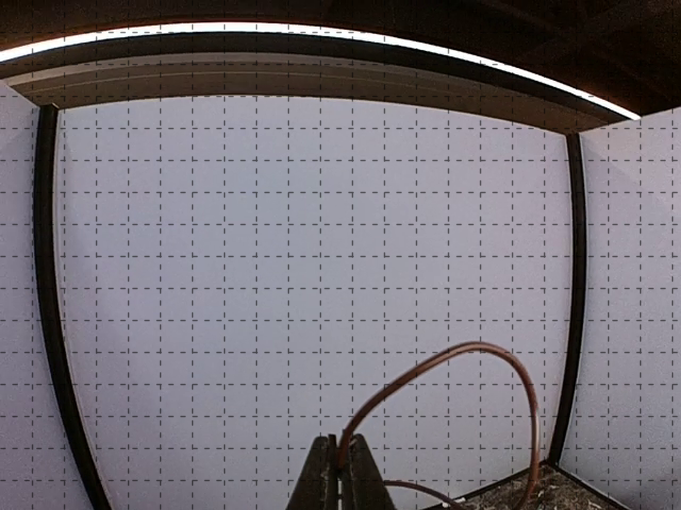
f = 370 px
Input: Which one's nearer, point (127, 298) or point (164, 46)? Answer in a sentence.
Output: Of point (164, 46) and point (127, 298), the one nearer the lens is point (127, 298).
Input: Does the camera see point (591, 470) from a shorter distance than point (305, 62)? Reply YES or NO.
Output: YES
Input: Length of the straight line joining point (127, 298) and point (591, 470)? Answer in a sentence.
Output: Taking depth into account, point (127, 298) and point (591, 470) are 1.22 meters apart.
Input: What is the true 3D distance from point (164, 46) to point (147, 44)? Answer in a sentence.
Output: The Euclidean distance from point (164, 46) to point (147, 44) measures 0.13 meters.
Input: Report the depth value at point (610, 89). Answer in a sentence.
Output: The range from the camera to point (610, 89) is 2.74 meters.
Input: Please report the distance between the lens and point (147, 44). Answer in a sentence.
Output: Measured from the camera, point (147, 44) is 2.11 meters away.
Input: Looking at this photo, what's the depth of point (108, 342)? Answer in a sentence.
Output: The distance from the camera to point (108, 342) comes out to 0.56 meters.
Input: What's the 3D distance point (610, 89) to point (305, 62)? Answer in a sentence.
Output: Going straight from point (610, 89) to point (305, 62) covers 3.10 meters.
